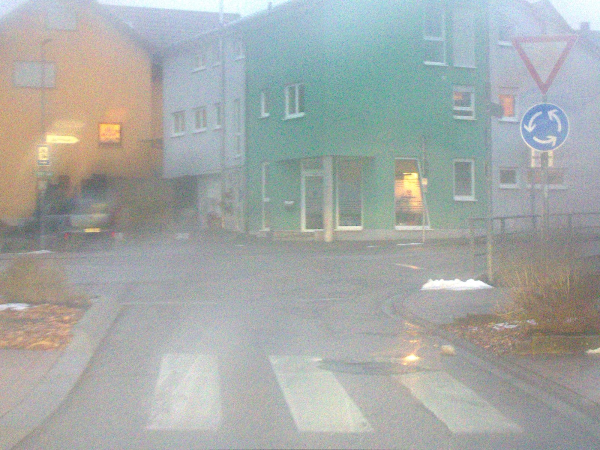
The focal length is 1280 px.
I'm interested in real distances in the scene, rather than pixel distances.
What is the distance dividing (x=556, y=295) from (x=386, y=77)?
30.9 m

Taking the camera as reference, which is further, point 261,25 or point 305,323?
point 261,25

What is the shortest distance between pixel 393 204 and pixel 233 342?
30.7 m

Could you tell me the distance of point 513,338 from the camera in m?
13.9

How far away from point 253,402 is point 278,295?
1017cm

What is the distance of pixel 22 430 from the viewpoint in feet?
26.8

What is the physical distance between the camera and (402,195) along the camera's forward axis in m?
44.1

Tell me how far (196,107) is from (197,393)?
44.8 metres

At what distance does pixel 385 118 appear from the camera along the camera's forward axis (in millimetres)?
43877

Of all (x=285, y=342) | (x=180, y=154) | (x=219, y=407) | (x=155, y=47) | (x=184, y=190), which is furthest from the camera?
(x=155, y=47)

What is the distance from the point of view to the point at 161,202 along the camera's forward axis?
46457mm

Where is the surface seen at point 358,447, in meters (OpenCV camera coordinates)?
(0.37, 1.41, 8.22)

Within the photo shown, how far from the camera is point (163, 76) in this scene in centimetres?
6364

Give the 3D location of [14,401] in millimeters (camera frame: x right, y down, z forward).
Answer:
(-2091, 1286, 9418)

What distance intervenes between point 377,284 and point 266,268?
16.5ft

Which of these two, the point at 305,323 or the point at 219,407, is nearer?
the point at 219,407

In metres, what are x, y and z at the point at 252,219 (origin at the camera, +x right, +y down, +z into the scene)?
(-1.86, -0.21, 49.99)

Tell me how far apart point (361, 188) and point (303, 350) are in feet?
105

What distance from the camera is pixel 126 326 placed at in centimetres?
1471

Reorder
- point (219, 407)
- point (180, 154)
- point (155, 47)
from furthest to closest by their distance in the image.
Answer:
point (155, 47), point (180, 154), point (219, 407)

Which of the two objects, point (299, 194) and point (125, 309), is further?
point (299, 194)

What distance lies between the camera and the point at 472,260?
15743 mm

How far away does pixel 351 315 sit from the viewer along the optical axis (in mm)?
17177
